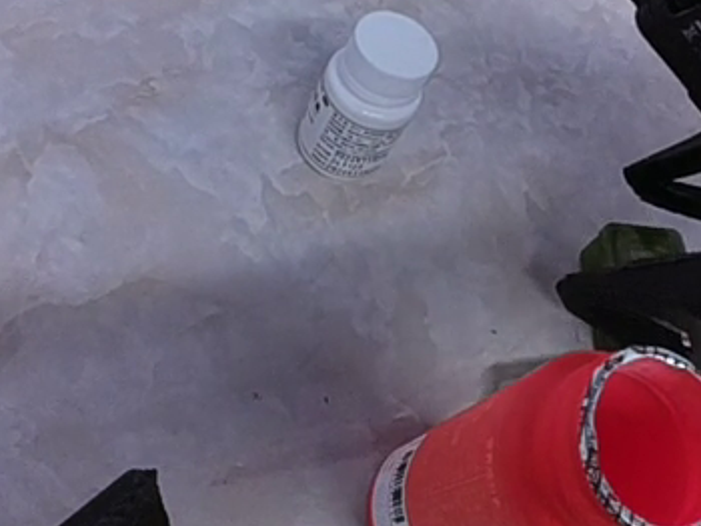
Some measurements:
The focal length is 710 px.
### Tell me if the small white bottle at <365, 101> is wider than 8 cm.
nope

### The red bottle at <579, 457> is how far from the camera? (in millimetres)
It's roughly 120 mm from the lens.

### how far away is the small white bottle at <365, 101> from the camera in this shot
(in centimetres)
Somewhere near 22.3 cm.

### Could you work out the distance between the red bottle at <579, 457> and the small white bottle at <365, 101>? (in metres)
About 0.137 m apart.

